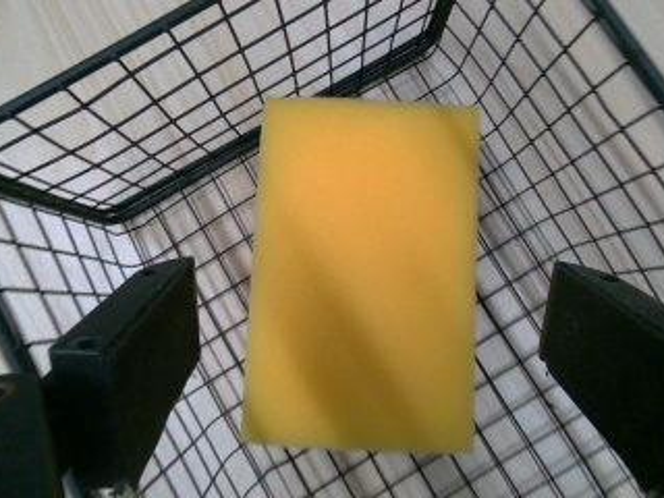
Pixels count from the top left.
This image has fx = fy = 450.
(1) What's the actual width across the yellow sponge?
Options: 67 mm | 38 mm | 21 mm
Solution: 67 mm
(2) How far into the scene is the yellow sponge, counting from the camera?
Options: 137 mm | 82 mm | 228 mm | 49 mm
Solution: 137 mm
(3) Measure longest side of the yellow sponge.
Options: 63 mm | 105 mm
Solution: 105 mm
